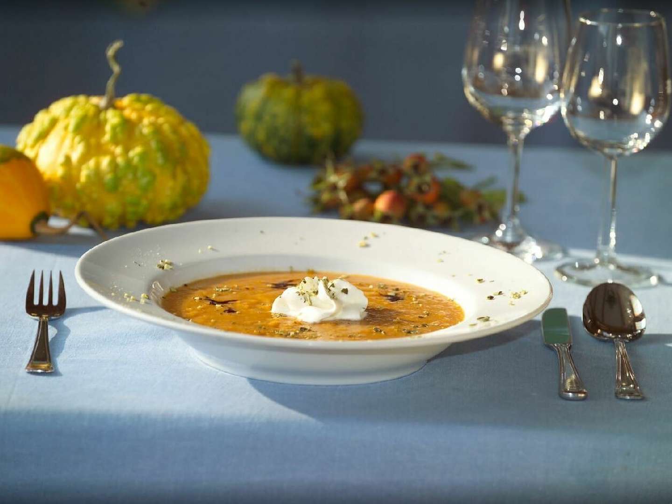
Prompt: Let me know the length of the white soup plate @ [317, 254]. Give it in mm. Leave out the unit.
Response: 302

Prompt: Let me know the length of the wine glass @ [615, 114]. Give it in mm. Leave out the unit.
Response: 192

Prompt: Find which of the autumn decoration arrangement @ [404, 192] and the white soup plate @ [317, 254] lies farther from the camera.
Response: autumn decoration arrangement

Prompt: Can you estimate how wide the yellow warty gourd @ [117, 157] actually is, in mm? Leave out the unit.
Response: 153

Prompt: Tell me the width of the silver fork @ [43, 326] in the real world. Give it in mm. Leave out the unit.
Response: 22

